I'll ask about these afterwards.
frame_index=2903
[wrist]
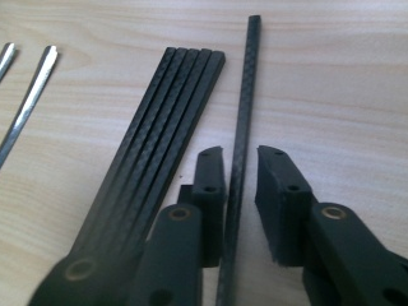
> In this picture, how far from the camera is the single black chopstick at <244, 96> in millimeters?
124
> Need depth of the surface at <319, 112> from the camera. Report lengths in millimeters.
115
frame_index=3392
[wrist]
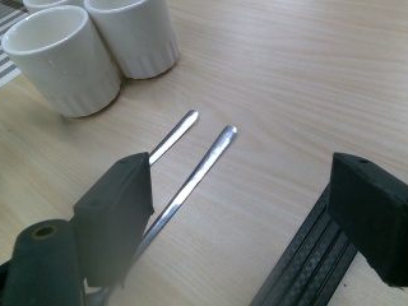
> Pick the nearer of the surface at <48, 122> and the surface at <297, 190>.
surface at <297, 190>
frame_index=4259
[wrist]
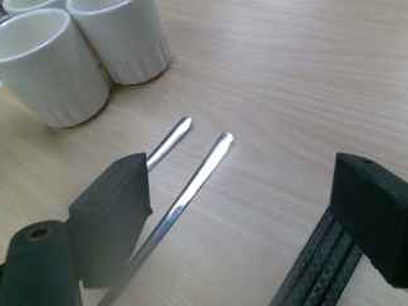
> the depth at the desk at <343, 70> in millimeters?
207
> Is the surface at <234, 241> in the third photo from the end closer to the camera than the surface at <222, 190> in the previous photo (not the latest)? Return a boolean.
true
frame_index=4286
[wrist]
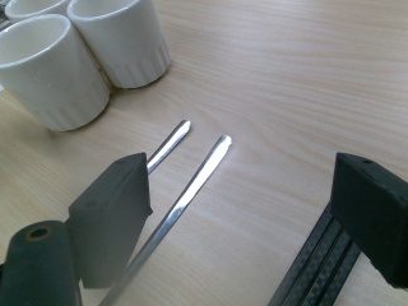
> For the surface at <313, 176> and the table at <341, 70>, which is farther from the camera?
table at <341, 70>
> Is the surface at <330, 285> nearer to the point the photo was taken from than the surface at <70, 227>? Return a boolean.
false
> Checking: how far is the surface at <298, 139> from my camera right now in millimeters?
182
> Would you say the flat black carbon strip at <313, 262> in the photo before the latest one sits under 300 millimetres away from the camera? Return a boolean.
true
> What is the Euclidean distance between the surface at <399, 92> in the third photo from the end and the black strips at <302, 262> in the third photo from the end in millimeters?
151
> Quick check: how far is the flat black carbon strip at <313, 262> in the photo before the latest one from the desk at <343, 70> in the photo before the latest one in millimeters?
148
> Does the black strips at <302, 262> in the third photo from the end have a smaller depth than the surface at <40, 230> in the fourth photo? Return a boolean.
false
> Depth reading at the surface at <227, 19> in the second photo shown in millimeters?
297
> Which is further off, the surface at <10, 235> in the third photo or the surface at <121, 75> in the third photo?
surface at <121, 75> in the third photo
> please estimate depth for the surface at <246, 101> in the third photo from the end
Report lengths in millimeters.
221
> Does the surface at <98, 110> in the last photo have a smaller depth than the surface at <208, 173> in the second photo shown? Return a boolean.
false
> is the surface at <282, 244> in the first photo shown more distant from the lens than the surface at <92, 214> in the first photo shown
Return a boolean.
false
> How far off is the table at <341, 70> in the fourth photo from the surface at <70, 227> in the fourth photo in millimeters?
217
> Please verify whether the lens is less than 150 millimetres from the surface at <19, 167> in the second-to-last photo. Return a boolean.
false
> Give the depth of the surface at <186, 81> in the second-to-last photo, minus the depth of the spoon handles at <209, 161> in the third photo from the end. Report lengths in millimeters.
42
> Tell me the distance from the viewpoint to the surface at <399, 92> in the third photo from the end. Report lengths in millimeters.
200
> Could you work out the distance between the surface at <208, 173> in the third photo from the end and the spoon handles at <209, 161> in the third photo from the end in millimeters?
10
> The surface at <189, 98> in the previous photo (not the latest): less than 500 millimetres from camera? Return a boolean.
true
